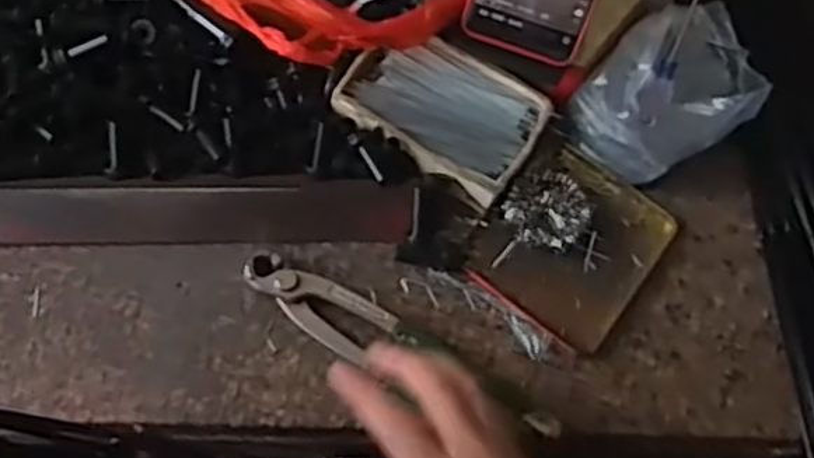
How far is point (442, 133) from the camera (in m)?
0.557
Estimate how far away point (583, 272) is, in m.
0.531
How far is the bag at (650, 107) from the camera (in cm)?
57.0
